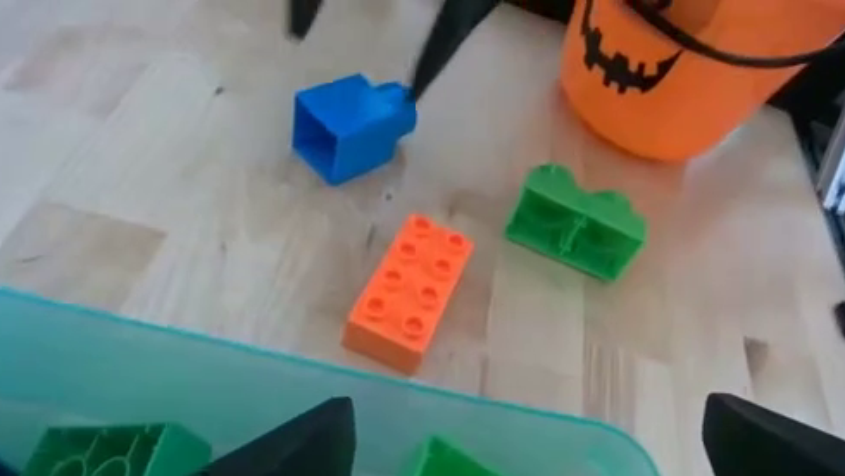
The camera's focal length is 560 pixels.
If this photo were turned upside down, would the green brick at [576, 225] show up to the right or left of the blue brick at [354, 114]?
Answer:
Left
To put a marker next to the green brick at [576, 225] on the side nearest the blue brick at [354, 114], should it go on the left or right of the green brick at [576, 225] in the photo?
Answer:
Left
